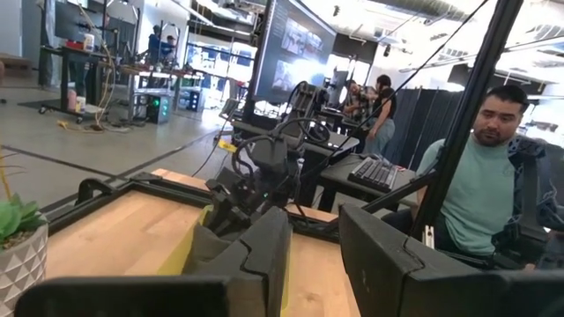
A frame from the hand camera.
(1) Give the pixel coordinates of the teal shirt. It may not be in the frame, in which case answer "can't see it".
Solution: column 480, row 180
